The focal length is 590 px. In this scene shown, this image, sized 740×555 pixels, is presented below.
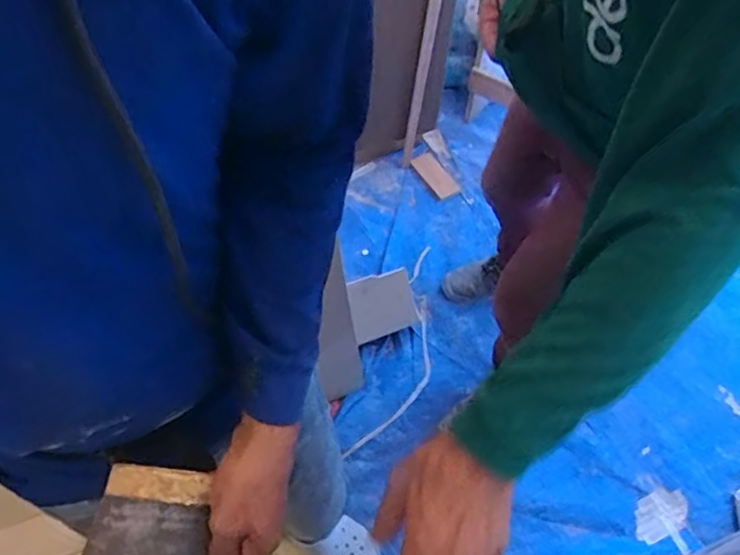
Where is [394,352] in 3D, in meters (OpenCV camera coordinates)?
(0.062, 0.193, 1.526)

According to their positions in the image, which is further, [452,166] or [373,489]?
[452,166]

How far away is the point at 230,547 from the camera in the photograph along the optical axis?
46.6 centimetres

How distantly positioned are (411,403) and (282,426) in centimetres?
104.4

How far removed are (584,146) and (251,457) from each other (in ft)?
1.76

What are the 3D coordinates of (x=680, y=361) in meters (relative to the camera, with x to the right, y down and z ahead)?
(0.729, 0.197, 1.405)

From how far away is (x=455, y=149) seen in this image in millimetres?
1932

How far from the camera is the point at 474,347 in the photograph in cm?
152.2

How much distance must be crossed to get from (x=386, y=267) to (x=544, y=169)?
722mm

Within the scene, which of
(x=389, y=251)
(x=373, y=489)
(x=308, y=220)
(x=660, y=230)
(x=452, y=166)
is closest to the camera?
(x=660, y=230)

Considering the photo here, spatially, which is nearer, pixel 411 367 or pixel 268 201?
pixel 268 201

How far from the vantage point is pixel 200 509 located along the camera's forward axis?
0.48 metres

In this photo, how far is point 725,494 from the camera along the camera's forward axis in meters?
1.36

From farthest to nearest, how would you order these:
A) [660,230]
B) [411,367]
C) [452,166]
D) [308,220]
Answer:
[452,166]
[411,367]
[308,220]
[660,230]

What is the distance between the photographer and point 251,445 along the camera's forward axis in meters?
0.44

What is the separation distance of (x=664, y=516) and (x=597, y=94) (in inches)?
41.52

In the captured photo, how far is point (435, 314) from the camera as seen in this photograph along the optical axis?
62.76 inches

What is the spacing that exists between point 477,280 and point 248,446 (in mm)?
1184

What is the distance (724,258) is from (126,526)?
18.68 inches

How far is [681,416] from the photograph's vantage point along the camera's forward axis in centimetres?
147.0

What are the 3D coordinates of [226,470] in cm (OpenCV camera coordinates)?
(-10.9, 14.7, 44.8)

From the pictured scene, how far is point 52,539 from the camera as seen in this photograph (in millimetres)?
1330
